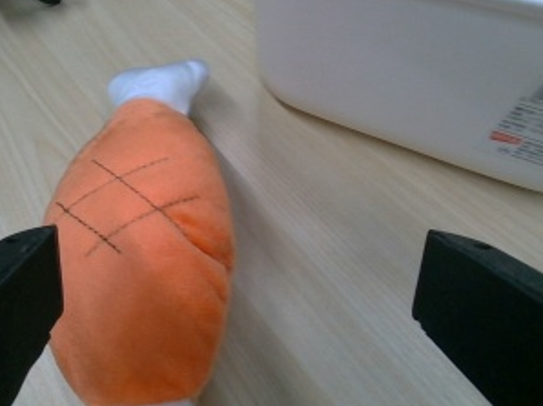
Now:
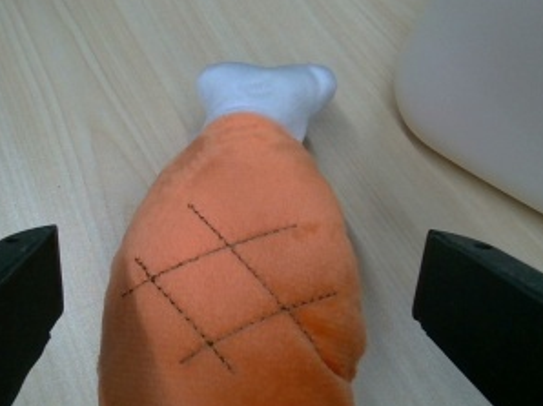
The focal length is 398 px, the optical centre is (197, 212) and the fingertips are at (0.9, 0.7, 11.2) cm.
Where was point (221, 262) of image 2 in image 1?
[112, 188]
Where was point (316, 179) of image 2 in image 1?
[187, 130]
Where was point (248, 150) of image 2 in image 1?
[135, 118]
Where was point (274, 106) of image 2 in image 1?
[159, 90]
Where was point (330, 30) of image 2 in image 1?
[215, 39]
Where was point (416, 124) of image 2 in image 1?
[282, 93]
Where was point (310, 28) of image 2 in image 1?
[199, 40]
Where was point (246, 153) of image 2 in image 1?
[133, 121]
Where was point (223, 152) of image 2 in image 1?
[117, 123]
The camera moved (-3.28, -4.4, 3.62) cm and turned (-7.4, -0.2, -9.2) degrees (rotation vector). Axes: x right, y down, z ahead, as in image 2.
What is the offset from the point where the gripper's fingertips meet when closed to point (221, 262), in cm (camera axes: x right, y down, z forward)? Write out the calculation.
Same point in image 1: (112, 188)
Lens distortion: small
With the camera's turn undone = (112, 188) rotated by (7.4, 0.2, 9.2) degrees = (121, 122)
Parallax in y = 122 - 262 = -140 px
Pixels from centre = 122 - 212 = -90 px
Depth = (focal length * move down - pixels from centre * move ahead) / parallax = (398 * (-4.4) - (-90) * 3.62) / (-140) = (-1751.2 - (-325.8)) / (-140) = -1425.4 / (-140) = 10.2 cm
Right of the camera = (x - centre x) * depth / focal length = (221 - 197) * 10.2 / 398 = 0.6 cm
Down from the camera = (y - centre y) * depth / focal length = (262 - 212) * 10.2 / 398 = 1.3 cm
From the fingertips = (right, down, depth) - fingertips = (0.6, 1.3, 10.2) - (0.9, 0.7, 11.2) = (-0.3, 0.6, -1.0) cm
Between the fingers? yes
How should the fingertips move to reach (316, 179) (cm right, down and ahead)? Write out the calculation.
Same point in image 1: (187, 130)
Lens distortion: small
With the camera's turn undone = (187, 130) rotated by (7.4, 0.2, 9.2) degrees = (206, 74)
Parallax in x = 206 - 316 = -110 px
Pixels from centre = 206 - 197 = 9 px
Depth = (focal length * move right - pixels from centre * move ahead) / parallax = (398 * (-3.28) - 9 * 3.62) / (-110) = (-1305.44 - 32.58) / (-110) = -1338.02 / (-110) = 12.2 cm
Right of the camera = (x - centre x) * depth / focal length = (316 - 197) * 12.2 / 398 = 3.6 cm
Down from the camera = (y - centre y) * depth / focal length = (179 - 212) * 12.2 / 398 = -1.0 cm
From the fingertips = (right, down, depth) - fingertips = (3.6, -1.0, 12.2) - (0.9, 0.7, 11.2) = (2.7, -1.7, 1.0) cm
Between the fingers? maybe
